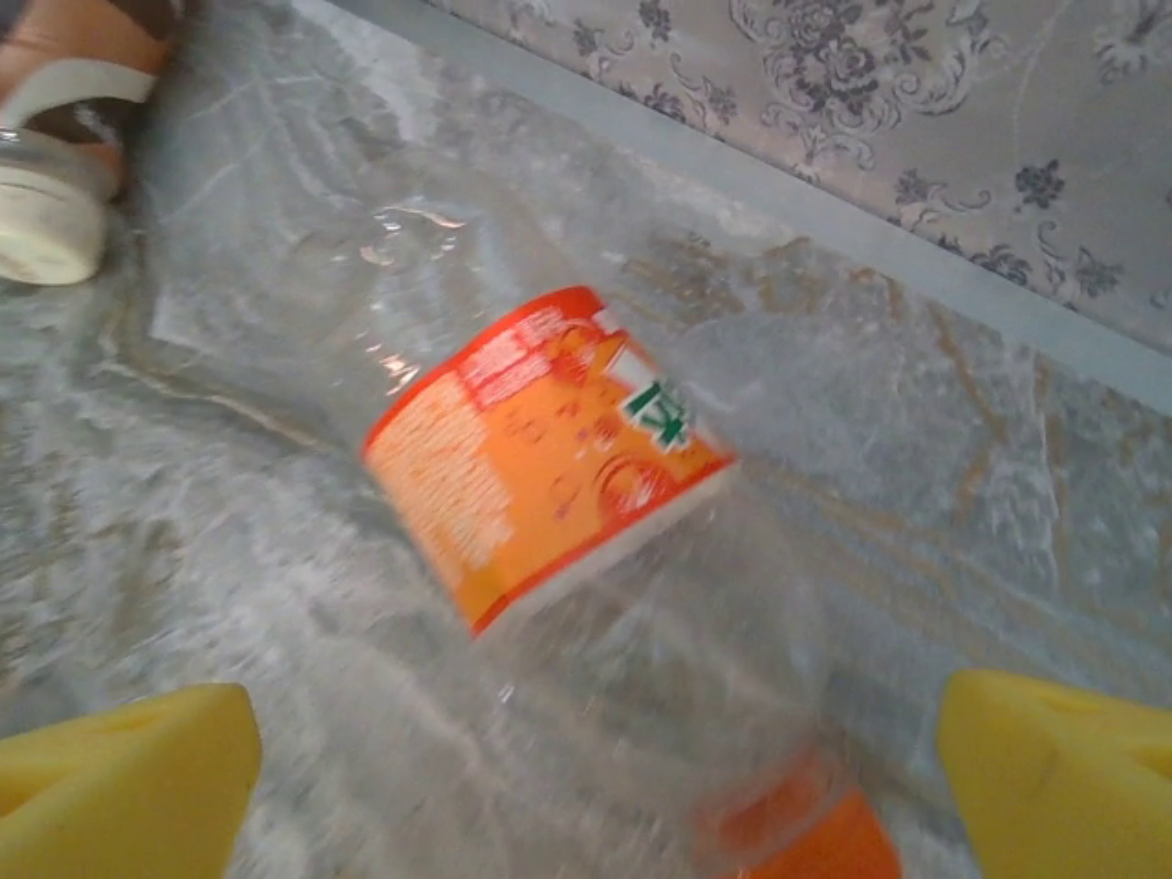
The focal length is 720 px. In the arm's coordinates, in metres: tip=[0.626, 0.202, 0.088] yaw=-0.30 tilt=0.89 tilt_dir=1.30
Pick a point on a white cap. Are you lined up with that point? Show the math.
White cap: pixel (50, 220)
Going straight down, the gripper lands at: (607, 737)
Gap right in the image ≈ -0.140 m
Gap up in the image ≈ 0.123 m
Image right, in the arm's axes = (cos(yaw), sin(yaw)) = (cos(-0.30), sin(-0.30)) = (0.955, -0.296)
Image up, in the arm's axes = (-sin(yaw), cos(yaw)) = (0.296, 0.955)
Move = gap right × image right + gap up × image up = -0.140 × (0.955, -0.296) + 0.123 × (0.296, 0.955) = (-0.097, 0.159) m
New position = tip + move = (0.626, 0.202) + (-0.097, 0.159) = (0.529, 0.361) m
Length of the move = √((-0.097)² + 0.159²) = 0.186 m
Lined up (within 0.02 m)? 0.186 ≥ 0.02, so no
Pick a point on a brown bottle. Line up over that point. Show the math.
Brown bottle: pixel (79, 59)
Going straight down, the gripper lands at: (607, 737)
Gap right in the image ≈ -0.137 m
Gap up in the image ≈ 0.169 m
Image right, in the arm's axes = (cos(yaw), sin(yaw)) = (cos(-0.30), sin(-0.30)) = (0.955, -0.296)
Image up, in the arm's axes = (-sin(yaw), cos(yaw)) = (0.296, 0.955)
Move = gap right × image right + gap up × image up = -0.137 × (0.955, -0.296) + 0.169 × (0.296, 0.955) = (-0.081, 0.202) m
New position = tip + move = (0.626, 0.202) + (-0.081, 0.202) = (0.545, 0.404) m
Length of the move = √((-0.081)² + 0.202²) = 0.218 m
Lined up to begin with (within 0.02 m)? 0.218 ≥ 0.02, so no
